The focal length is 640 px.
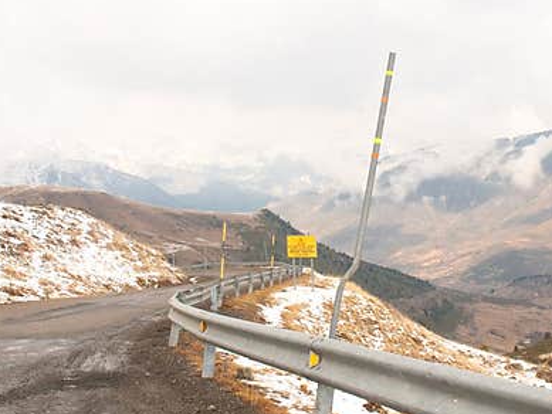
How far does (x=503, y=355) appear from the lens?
1574 inches

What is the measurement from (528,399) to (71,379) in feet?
24.4

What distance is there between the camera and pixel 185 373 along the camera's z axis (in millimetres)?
10579

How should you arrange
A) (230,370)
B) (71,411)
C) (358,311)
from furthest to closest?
(358,311) > (230,370) > (71,411)

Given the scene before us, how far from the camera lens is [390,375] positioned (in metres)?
5.92

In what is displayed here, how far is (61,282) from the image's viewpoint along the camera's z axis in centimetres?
3508

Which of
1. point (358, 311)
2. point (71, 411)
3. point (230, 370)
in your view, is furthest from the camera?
point (358, 311)

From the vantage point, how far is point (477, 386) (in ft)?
16.3

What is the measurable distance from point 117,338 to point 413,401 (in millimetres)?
10817

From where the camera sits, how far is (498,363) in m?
31.7

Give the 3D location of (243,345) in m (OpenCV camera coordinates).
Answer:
(-0.43, 1.96, 9.03)

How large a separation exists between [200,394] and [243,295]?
18.1 m

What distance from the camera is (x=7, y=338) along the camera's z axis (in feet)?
48.8

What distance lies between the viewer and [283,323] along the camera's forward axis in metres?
21.2

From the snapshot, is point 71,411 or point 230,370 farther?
point 230,370

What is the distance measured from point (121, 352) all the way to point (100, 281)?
28607 millimetres

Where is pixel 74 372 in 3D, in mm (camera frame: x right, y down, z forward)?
(-3225, 2689, 10602)

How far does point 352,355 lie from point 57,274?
32.7 m

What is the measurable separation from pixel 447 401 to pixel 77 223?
46.3 metres

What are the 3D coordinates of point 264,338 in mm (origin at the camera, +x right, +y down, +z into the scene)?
(-125, 1713, 8314)

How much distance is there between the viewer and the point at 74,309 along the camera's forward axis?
2347 cm
